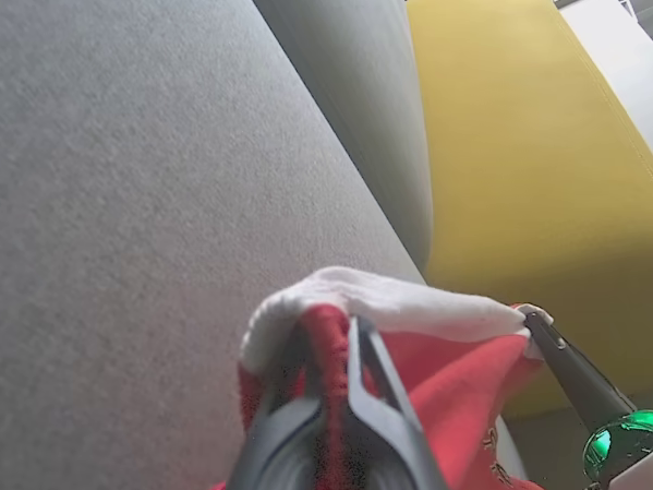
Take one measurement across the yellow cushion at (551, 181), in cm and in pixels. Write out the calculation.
Physical size ≈ 35.4 cm
Endpoints: (429, 258), (635, 129)
Size in the image = √((635 - 429)² + (258 - 129)²) = 243 px
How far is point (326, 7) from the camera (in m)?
0.53
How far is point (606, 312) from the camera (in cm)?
68.7
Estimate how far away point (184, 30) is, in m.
0.20
